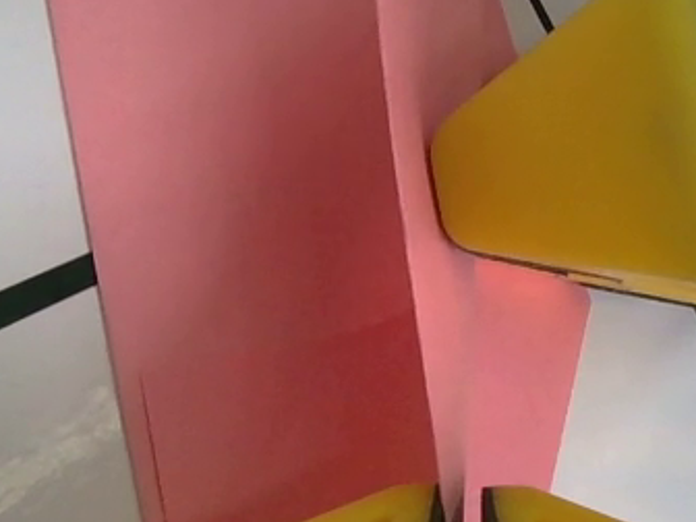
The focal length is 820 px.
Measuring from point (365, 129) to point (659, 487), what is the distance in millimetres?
89

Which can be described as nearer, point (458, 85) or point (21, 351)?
point (21, 351)

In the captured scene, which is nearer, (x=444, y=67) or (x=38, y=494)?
(x=38, y=494)

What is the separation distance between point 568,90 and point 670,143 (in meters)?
0.01

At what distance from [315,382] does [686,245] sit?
6.0 cm

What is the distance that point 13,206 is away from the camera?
102 mm

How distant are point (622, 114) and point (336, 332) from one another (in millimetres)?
58

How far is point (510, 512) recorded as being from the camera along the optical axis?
0.266ft

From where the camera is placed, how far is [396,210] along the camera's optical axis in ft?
0.45

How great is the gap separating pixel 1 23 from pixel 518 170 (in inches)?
2.67

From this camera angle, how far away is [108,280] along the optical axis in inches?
4.17

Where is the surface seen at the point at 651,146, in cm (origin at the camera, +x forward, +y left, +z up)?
(7.6, -2.9, 1.1)

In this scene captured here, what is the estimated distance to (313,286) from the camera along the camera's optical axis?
12.2 cm

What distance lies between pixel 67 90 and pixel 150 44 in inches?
0.58

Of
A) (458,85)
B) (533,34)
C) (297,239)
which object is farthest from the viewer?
(533,34)

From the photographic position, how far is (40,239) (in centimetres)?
10.3

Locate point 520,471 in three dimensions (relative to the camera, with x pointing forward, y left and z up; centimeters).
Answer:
(13.3, -2.8, -3.4)

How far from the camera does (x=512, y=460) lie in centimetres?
13.3

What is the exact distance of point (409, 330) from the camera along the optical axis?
13.0cm

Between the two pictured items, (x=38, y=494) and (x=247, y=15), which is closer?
(x=38, y=494)

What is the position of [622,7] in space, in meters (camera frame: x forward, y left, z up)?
(0.077, -0.027, 0.025)

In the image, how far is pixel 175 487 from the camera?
103 mm

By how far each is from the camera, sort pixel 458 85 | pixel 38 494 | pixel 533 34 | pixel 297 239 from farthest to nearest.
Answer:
pixel 533 34 → pixel 458 85 → pixel 297 239 → pixel 38 494
